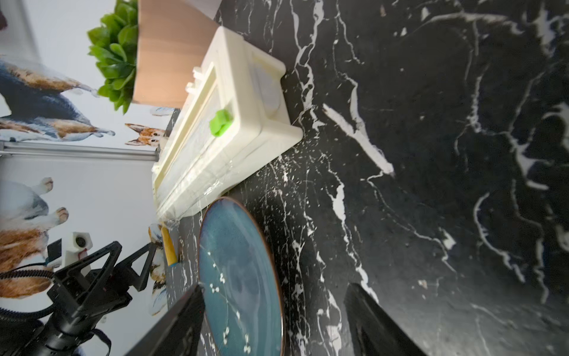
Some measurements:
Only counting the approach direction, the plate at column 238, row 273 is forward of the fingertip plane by 128 millimetres.
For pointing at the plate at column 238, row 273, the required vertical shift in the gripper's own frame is down.
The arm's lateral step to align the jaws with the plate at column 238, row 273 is 53 millimetres left.
